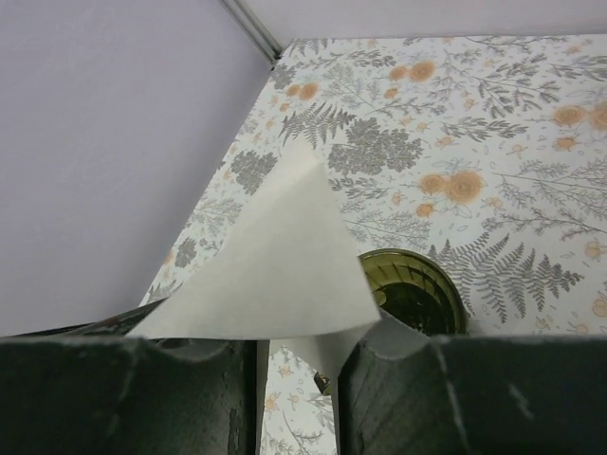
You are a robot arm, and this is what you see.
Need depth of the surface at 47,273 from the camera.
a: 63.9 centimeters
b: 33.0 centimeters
a
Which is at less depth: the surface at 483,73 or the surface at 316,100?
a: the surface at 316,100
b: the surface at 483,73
b
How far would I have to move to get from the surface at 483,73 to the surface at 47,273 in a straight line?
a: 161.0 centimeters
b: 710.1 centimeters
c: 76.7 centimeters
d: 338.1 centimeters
c
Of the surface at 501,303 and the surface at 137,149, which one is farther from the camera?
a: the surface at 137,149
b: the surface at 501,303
a
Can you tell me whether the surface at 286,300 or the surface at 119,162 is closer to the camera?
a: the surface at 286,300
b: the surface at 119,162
a
